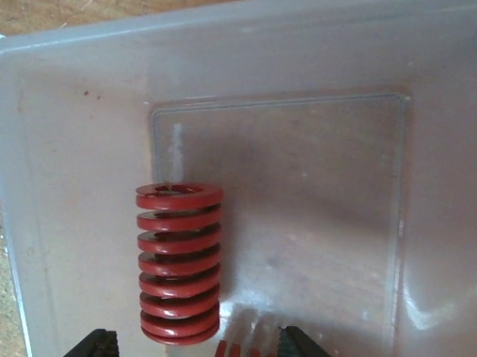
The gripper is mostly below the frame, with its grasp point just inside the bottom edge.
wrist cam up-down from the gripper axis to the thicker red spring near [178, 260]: up: 6 millimetres
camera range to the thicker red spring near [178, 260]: 120 millimetres
